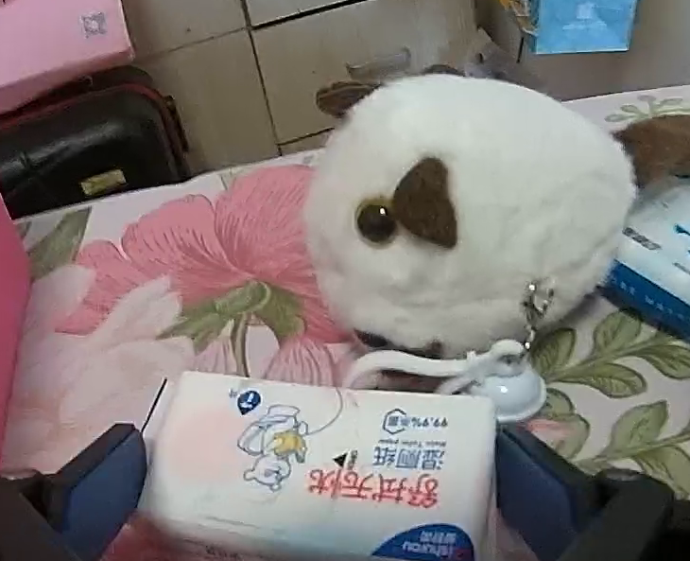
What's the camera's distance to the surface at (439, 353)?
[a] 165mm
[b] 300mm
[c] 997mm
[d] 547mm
a
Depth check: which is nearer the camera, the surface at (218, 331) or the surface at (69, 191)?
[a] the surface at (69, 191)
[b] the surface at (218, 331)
b
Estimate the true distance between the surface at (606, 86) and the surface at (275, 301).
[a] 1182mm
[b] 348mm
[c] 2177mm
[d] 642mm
d
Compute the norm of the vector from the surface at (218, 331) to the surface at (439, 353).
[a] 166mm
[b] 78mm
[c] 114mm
b
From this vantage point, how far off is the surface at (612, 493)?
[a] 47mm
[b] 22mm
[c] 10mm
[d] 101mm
d
